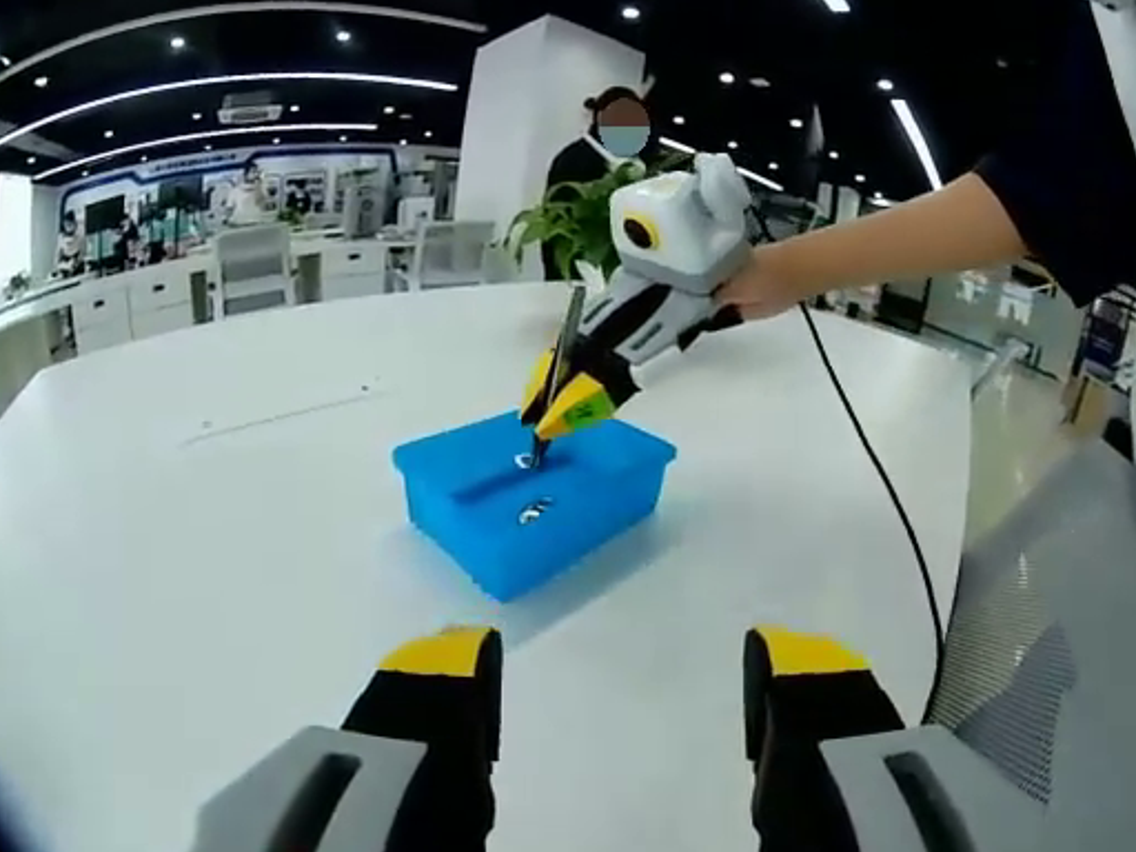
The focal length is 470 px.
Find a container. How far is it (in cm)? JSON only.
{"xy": [502, 549], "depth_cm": 22.7}
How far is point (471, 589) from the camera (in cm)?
25.3
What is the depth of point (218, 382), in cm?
44.6
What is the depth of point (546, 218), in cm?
71.2
